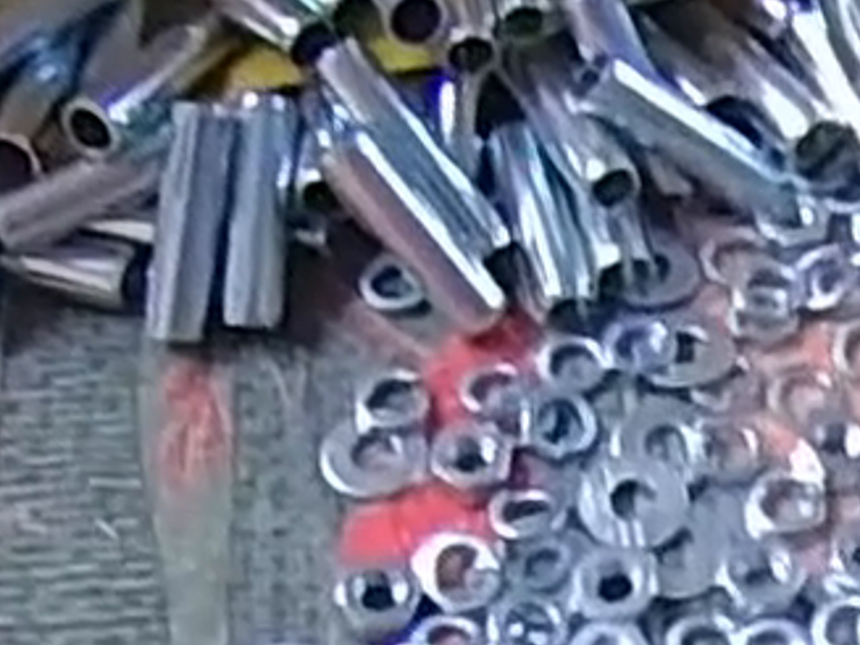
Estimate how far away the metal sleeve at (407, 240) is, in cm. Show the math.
Edges: (329, 144), (495, 323)
Actual size ≈ 4.4 cm
Size in the image = √((495 − 329)² + (323 − 144)²) = 244 px
Focal length ≈ 1920 px
Depth = focal length × actual size / size in the image = 1920 × 4.4 / 244 = 34.6 cm
